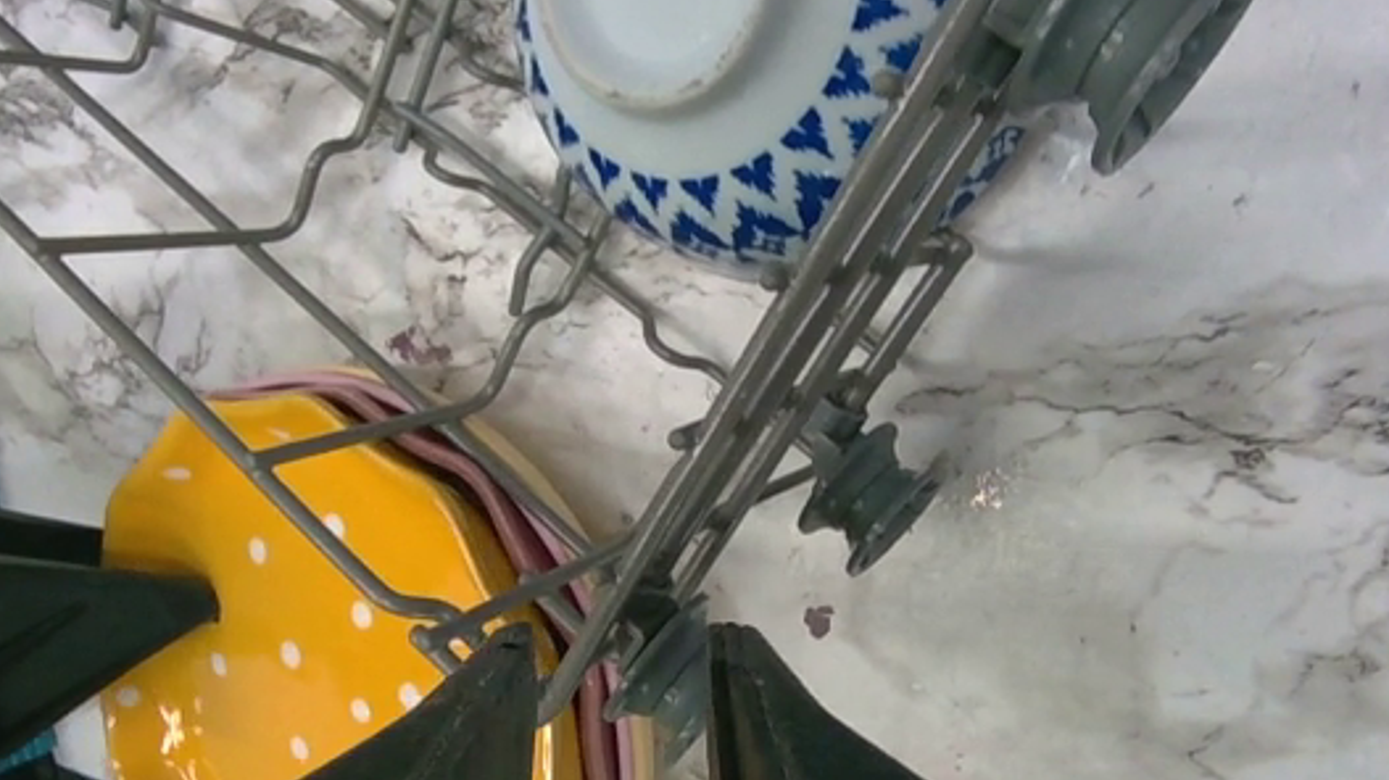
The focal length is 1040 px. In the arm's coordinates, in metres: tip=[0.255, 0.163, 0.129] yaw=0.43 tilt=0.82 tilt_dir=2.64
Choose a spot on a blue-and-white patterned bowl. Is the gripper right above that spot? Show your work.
Blue-and-white patterned bowl: at (715, 19)
Where the gripper would land: (843, 530)
Gap right in the picture ≈ -0.012 m
Gap up in the picture ≈ 0.094 m
Picture right, in the arm's axes = (cos(yaw), sin(yaw)) = (cos(0.43), sin(0.43)) = (0.909, 0.417)
Picture up, in the arm's axes = (-sin(yaw), cos(yaw)) = (-0.417, 0.909)
Move = gap right * picture right + gap up * picture up = -0.012 * (0.909, 0.417) + 0.094 * (-0.417, 0.909) = (-0.050, 0.080) m
Target = tip + move = (0.255, 0.163) + (-0.050, 0.080) = (0.205, 0.243) m
Length of the move = sqrt((-0.050)^2 + 0.080^2) = 0.094 m
Lined up (within 0.02 m)? 0.094 >= 0.02, so no
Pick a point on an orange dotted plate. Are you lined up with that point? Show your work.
Orange dotted plate: at (304, 670)
Where the gripper would land: (843, 530)
Gap right in the picture ≈ -0.165 m
Gap up in the picture ≈ -0.061 m
Picture right, in the arm's axes = (cos(yaw), sin(yaw)) = (cos(0.43), sin(0.43)) = (0.909, 0.417)
Picture up, in the arm's axes = (-sin(yaw), cos(yaw)) = (-0.417, 0.909)
Move = gap right * picture right + gap up * picture up = -0.165 * (0.909, 0.417) + (-0.061) * (-0.417, 0.909) = (-0.125, -0.124) m
Target = tip + move = (0.255, 0.163) + (-0.125, -0.124) = (0.130, 0.039) m
Length of the move = sqrt((-0.125)^2 + (-0.124)^2) = 0.176 m
Lined up (within 0.02 m)? 0.176 >= 0.02, so no
